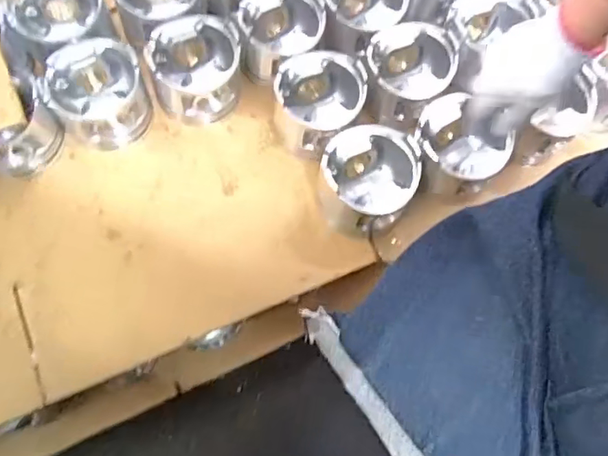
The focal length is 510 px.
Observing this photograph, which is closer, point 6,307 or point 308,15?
point 6,307

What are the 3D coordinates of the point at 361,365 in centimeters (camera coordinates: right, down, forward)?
(3.7, 8.9, 33.3)

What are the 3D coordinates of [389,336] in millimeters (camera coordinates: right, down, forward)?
(57, 72, 340)

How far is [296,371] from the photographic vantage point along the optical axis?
781mm

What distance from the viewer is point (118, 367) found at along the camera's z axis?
568 mm

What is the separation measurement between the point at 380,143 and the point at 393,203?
0.09 m

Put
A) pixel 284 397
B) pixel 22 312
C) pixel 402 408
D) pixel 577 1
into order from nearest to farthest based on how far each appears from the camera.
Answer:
pixel 402 408, pixel 577 1, pixel 22 312, pixel 284 397

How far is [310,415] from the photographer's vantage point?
0.78m

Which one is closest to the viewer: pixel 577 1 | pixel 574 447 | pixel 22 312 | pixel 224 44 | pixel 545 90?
pixel 574 447

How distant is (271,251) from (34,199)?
29.7 cm

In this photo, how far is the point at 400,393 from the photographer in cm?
31.5

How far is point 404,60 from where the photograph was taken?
686 millimetres

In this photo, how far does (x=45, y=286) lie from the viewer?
1.999ft

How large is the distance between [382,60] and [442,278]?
1.320ft

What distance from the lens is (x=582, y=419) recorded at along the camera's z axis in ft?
0.86

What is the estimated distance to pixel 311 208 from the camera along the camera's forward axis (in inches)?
25.46

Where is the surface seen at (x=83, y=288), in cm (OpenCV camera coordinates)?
(-26.1, 7.2, 60.9)

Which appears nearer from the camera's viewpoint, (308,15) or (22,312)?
(22,312)

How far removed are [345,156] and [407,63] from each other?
180 millimetres

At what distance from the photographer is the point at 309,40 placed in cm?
65.4

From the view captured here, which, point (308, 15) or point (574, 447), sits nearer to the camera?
point (574, 447)

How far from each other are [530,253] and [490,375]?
8.1cm

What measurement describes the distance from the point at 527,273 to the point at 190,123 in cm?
48.5
